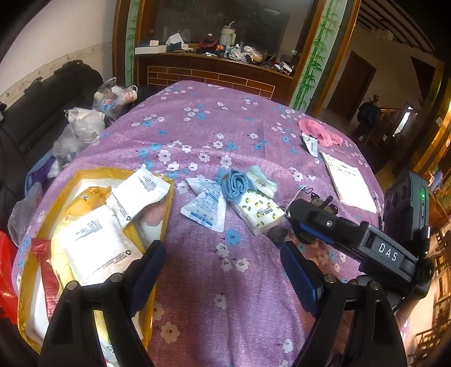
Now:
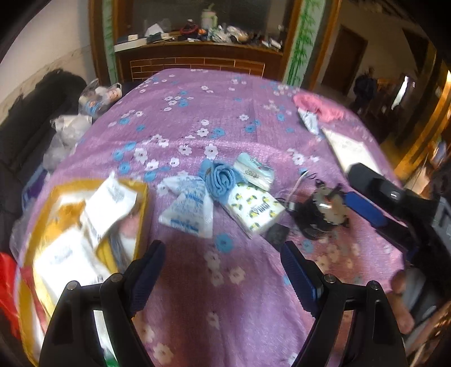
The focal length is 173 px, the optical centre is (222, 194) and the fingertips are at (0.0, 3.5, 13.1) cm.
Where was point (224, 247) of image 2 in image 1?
[233, 240]
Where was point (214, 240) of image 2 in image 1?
[224, 234]
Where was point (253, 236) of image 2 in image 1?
[258, 233]
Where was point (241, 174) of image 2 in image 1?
[252, 182]
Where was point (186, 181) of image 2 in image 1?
[205, 183]
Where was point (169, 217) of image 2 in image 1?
[190, 211]
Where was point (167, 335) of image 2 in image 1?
[176, 314]
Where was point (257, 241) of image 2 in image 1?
[261, 238]
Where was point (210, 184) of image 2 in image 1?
[226, 187]
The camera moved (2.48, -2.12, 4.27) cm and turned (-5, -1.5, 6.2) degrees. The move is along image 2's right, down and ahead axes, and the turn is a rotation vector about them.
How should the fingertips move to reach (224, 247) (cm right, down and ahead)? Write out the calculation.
Same point in image 1: (233, 240)
Lens distortion: small
Corrected for the turn = (233, 240) rotated by (5, 1.5, -6.2) degrees = (241, 223)
Parallax in y = 223 - 247 = -24 px
Pixels from centre = 223 - 194 = 29 px
Depth = (focal length · move down - pixels from centre · move ahead) / parallax = (173 · (-2.12) - 29 · 4.27) / (-24) = (-366.76 - 123.83) / (-24) = -490.59 / (-24) = 20.4 cm
Right of the camera = (x - centre x) · depth / focal length = (224 - 222) · 20.4 / 173 = 0.2 cm
Down from the camera = (y - centre y) · depth / focal length = (247 - 194) · 20.4 / 173 = 6.2 cm
Offset = (right, down, depth) - fingertips = (0.2, 6.2, 20.4) - (0.0, 3.5, 13.1) = (0.2, 2.7, 7.3) cm
Between the fingers? no
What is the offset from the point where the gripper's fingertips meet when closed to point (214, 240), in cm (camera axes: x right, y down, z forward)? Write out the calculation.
Same point in image 1: (224, 234)
Lens distortion: small
Corrected for the turn = (224, 234) rotated by (5, 1.5, -6.2) degrees = (232, 218)
Parallax in y = 218 - 240 = -22 px
Pixels from centre = 218 - 194 = 24 px
Depth = (focal length · move down - pixels from centre · move ahead) / parallax = (173 · (-2.12) - 24 · 4.27) / (-22) = (-366.76 - 102.48) / (-22) = -469.24 / (-22) = 21.3 cm
Right of the camera ≈ -1.1 cm
Down from the camera ≈ 5.8 cm
Offset = (right, down, depth) - fingertips = (-1.1, 5.8, 21.3) - (0.0, 3.5, 13.1) = (-1.1, 2.3, 8.2) cm
Between the fingers? no
